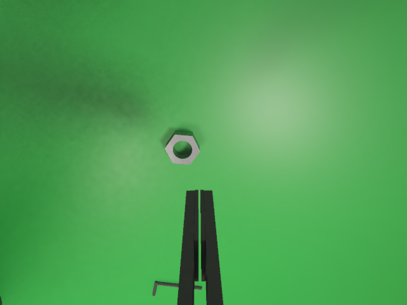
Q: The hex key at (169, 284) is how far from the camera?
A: 10.8 inches
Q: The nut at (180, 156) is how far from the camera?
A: 8.4 inches
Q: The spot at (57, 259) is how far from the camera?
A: 10.1 inches
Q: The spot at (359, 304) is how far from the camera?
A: 12.0 inches
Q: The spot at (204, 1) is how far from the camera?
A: 7.0 inches
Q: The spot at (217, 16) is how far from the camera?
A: 7.2 inches
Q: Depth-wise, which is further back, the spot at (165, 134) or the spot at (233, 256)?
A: the spot at (233, 256)
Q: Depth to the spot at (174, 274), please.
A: 10.7 inches
